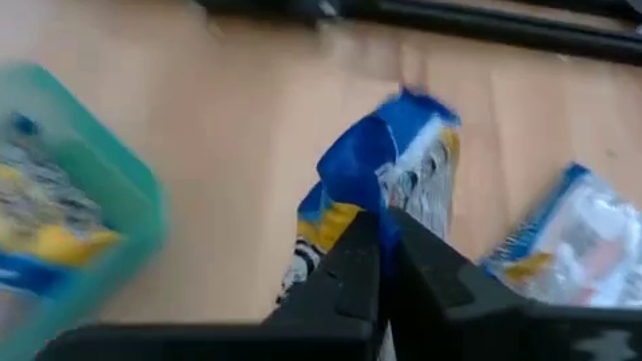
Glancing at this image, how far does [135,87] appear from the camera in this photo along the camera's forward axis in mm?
323

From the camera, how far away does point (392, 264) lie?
0.281 feet

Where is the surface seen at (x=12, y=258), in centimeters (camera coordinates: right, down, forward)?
(-15.7, 4.0, 22.5)

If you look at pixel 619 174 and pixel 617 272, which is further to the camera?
pixel 619 174

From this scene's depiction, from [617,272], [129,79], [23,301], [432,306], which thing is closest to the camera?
[432,306]

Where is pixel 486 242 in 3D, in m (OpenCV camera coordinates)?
(0.118, 0.044, 0.308)

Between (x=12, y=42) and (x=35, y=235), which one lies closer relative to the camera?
(x=35, y=235)

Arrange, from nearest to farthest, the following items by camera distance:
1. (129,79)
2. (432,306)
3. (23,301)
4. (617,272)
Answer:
(432,306) < (23,301) < (617,272) < (129,79)

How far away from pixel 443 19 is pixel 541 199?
0.551ft

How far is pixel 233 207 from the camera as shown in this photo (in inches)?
11.66

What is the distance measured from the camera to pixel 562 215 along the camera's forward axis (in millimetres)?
289

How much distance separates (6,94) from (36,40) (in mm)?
95

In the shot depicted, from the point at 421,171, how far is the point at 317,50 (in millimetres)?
266

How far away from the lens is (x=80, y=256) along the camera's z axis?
235 millimetres

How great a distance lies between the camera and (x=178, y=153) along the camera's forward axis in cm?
30.7

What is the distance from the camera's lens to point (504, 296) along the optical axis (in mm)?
64

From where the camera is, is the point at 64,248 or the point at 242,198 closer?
the point at 64,248

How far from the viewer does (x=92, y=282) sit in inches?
9.49

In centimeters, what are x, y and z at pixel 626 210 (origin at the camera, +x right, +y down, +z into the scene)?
(21.4, 2.1, 29.6)

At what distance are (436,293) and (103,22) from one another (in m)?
0.37

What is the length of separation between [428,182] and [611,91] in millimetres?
359

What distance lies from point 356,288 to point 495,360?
0.03 meters

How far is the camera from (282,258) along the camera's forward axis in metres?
0.29
